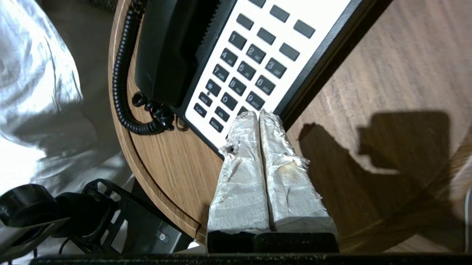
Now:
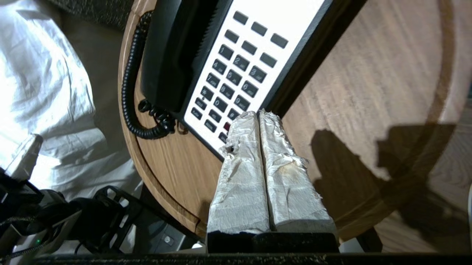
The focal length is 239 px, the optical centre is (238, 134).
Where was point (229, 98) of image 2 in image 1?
[240, 94]
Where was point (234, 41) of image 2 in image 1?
[248, 28]
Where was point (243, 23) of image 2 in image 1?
[260, 6]
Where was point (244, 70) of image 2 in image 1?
[259, 62]
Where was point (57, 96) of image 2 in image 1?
[40, 83]
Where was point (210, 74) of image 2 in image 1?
[217, 66]
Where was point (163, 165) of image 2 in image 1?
[160, 164]
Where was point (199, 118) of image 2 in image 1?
[203, 116]
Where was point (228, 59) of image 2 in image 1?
[240, 48]
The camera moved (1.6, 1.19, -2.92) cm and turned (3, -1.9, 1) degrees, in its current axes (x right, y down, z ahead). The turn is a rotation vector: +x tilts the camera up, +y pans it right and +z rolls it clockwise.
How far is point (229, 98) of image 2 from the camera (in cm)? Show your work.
Match in image 1: (240, 94)
Lens distortion: small
Corrected for the turn = (240, 94) rotated by (-3, 1.9, -1) degrees = (247, 107)
Parallax in x = 247 − 229 = 18 px
Pixels from centre = 247 − 238 = 9 px
Depth = (focal length × move right − pixels from centre × move ahead) ÷ parallax = (239 × 1.6 − 9 × (-2.92)) ÷ 18 = (382.4 − (-26.28)) ÷ 18 = 408.68 ÷ 18 = 22.7 cm
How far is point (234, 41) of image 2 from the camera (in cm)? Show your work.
Match in image 1: (248, 28)
Lens distortion: small
Corrected for the turn = (248, 28) rotated by (-3, 1.9, -1) degrees = (254, 42)
Parallax in x = 254 − 234 = 20 px
Pixels from centre = 254 − 238 = 16 px
Depth = (focal length × move right − pixels from centre × move ahead) ÷ parallax = (239 × 1.6 − 16 × (-2.92)) ÷ 20 = (382.4 − (-46.72)) ÷ 20 = 429.12 ÷ 20 = 21.5 cm
